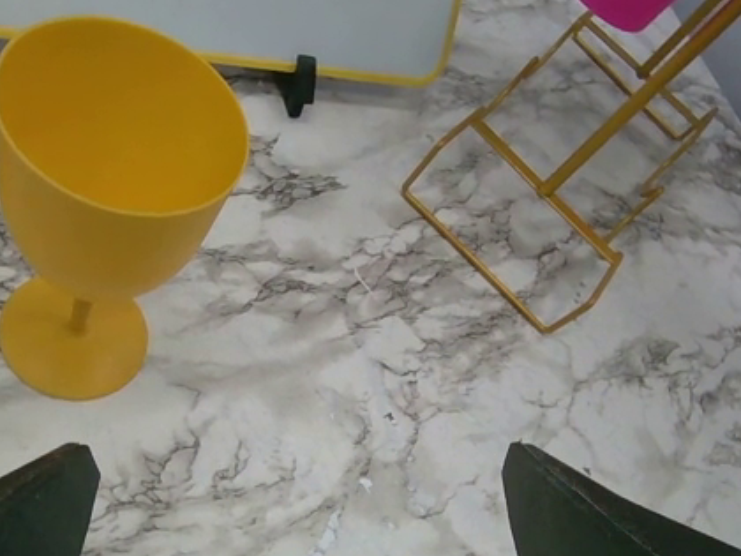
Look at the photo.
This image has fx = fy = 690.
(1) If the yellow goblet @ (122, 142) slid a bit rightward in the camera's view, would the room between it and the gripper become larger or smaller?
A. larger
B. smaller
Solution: B
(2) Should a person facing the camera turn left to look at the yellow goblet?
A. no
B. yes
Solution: A
